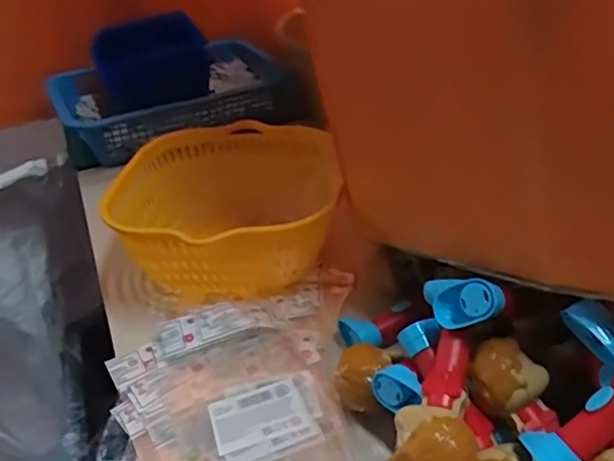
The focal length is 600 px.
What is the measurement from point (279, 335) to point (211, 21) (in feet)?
2.88

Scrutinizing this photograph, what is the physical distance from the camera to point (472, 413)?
341 mm

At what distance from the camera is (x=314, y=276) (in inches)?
19.92

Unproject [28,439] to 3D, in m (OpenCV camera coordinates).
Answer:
(-0.474, 0.356, 1.024)

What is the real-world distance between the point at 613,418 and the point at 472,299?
8.9 centimetres

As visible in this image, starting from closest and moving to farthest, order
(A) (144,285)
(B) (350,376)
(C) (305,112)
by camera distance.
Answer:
1. (B) (350,376)
2. (A) (144,285)
3. (C) (305,112)

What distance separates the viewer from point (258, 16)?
1.25 metres

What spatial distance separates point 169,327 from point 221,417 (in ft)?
0.28

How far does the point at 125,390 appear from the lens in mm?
422

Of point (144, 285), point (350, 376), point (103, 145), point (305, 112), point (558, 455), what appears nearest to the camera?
point (558, 455)

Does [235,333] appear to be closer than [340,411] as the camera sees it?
No

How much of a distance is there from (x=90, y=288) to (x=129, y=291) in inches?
19.37

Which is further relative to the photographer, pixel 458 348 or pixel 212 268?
pixel 212 268

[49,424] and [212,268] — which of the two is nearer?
[212,268]

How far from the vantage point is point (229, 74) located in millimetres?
800

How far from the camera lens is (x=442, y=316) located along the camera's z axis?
1.159 ft

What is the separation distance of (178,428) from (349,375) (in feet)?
0.38

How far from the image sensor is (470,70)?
483 mm

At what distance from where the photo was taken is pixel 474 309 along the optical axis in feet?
1.09

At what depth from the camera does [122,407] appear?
410 millimetres

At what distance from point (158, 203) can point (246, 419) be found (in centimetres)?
25.5

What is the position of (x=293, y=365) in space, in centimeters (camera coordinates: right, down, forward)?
(-1.0, 9.5, 42.4)

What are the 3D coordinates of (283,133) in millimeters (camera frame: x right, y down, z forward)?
(-23, -95, 586)
